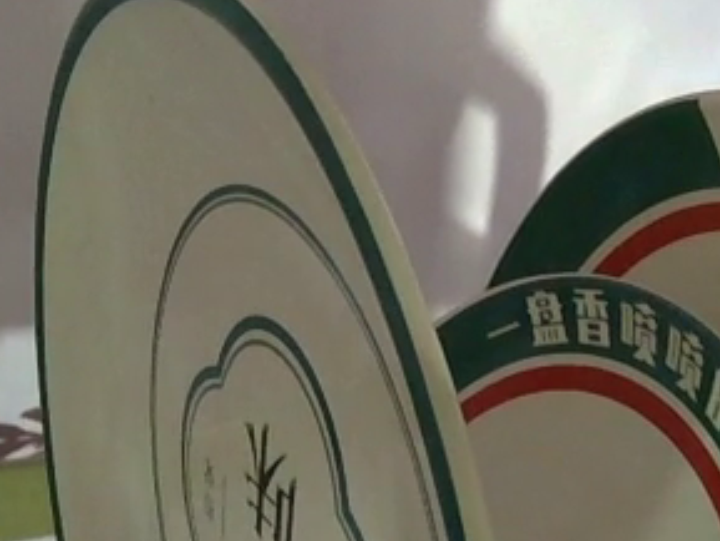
Which is farther away in this picture, the surface at [18, 347] or the surface at [297, 489]? Reply in plain English.
The surface at [18, 347], I'd say.
The motif plate at [222, 497] — depth in inches? Reply in plain English.
The motif plate at [222, 497] sits about 6.6 inches away.
At what distance from the camera does the surface at [267, 452] appear in inches? Reply in plain English.
Estimated at 6.0 inches.
what is distance between the motif plate at [222, 497] and the surface at [165, 95]
Report lengths in inches. Reply in plain English.
Straight line: 2.6 inches.
